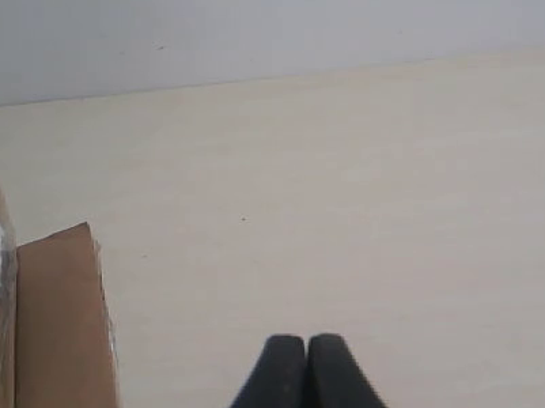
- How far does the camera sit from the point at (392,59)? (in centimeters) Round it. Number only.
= 67
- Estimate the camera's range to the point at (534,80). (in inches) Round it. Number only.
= 23
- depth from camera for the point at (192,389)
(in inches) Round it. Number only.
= 14
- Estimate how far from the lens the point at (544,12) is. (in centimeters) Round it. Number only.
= 64
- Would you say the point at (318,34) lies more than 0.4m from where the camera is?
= Yep.
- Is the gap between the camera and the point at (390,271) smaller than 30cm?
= Nope.
